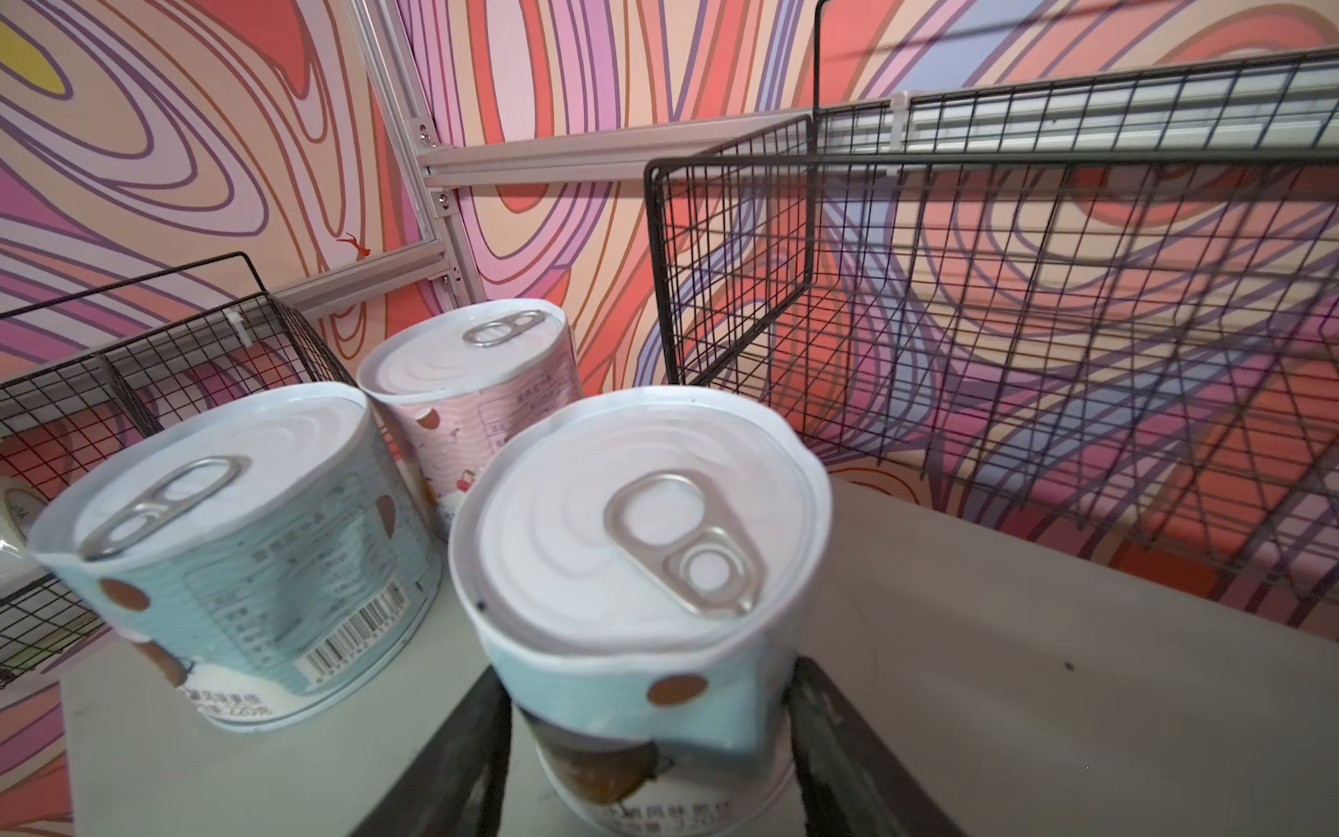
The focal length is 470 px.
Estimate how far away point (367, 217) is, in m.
0.50
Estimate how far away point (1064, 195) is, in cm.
24.0
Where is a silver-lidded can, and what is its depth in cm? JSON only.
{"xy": [244, 545], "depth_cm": 10.8}
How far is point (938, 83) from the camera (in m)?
0.25
